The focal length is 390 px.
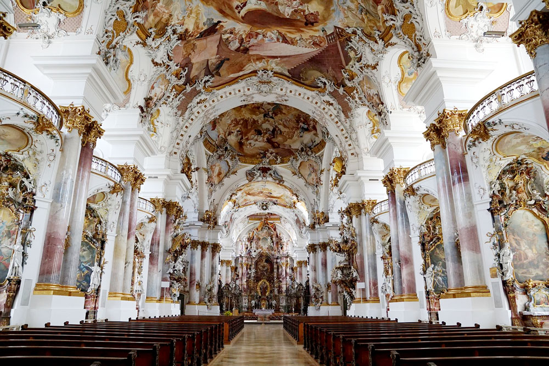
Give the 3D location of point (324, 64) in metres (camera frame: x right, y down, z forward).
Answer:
(2.17, -5.17, 17.23)

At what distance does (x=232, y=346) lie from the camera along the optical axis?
463 inches

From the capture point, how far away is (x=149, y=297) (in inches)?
631

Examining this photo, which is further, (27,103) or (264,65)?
(264,65)

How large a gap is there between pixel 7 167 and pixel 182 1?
808 cm

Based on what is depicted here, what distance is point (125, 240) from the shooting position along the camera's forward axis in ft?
43.6

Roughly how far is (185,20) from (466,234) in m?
11.5

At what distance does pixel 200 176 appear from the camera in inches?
1065

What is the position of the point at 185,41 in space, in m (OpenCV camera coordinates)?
(-3.40, -5.42, 15.12)

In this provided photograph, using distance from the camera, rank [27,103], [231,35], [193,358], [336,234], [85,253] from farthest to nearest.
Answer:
[336,234] → [231,35] → [85,253] → [27,103] → [193,358]

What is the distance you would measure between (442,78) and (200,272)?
21168 millimetres

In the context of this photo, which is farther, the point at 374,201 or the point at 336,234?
the point at 336,234

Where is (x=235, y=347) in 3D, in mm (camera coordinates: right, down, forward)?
(-1131, 4787, 11523)

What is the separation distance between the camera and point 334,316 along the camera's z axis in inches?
725

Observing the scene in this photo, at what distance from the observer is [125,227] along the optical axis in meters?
13.3

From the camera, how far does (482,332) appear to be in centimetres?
616

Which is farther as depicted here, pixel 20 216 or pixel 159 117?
pixel 159 117

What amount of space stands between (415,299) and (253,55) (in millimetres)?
12113

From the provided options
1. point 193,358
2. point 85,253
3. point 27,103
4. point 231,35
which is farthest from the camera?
point 231,35

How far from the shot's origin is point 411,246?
1341 centimetres

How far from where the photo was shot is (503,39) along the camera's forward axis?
11023 mm

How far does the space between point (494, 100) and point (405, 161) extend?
587 centimetres

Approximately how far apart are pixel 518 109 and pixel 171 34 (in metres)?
11.4
